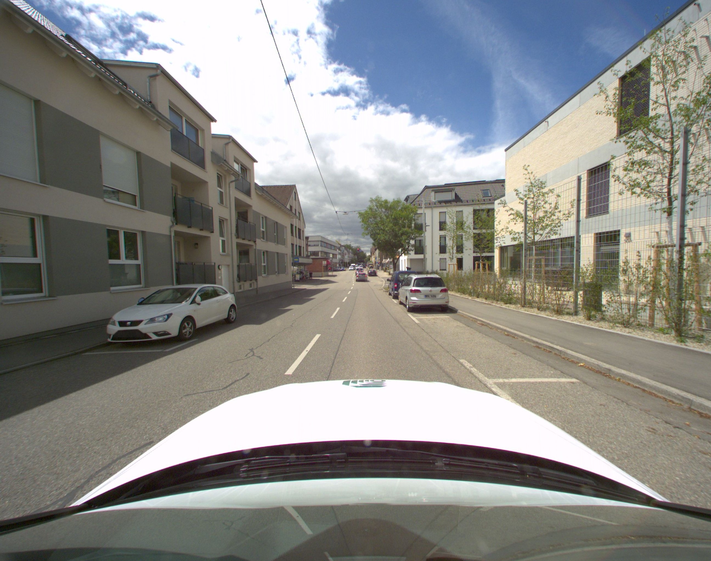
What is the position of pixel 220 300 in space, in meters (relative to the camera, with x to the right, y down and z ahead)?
(-4.52, 0.70, 8.61)

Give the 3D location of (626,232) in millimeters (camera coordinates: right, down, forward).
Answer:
(12786, -2213, 12766)

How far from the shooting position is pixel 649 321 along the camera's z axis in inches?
234

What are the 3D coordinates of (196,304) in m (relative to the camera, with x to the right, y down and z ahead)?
(-4.53, 0.69, 7.36)

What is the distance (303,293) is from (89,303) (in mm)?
15693

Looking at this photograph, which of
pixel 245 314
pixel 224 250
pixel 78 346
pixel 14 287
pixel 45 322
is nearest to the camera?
pixel 78 346

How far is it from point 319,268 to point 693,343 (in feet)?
189

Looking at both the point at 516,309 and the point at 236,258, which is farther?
the point at 236,258

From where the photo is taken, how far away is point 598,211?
14.5m

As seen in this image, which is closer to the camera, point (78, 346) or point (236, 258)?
point (78, 346)

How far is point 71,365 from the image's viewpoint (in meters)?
5.01

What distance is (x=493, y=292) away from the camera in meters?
12.1

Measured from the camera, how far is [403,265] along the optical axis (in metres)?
39.0

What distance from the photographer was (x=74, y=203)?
760 cm

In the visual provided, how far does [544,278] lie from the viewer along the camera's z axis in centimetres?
852

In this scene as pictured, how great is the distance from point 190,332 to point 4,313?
382 centimetres

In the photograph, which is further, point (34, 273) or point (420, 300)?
point (420, 300)

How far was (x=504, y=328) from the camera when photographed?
23.5 ft

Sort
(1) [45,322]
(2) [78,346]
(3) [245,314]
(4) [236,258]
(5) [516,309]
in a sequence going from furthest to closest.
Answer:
1. (4) [236,258]
2. (3) [245,314]
3. (5) [516,309]
4. (1) [45,322]
5. (2) [78,346]

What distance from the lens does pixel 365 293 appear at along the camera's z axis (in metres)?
21.2

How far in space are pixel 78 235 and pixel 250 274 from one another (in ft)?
37.1

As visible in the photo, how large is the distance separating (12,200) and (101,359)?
15.2 ft

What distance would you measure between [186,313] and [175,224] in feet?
21.9
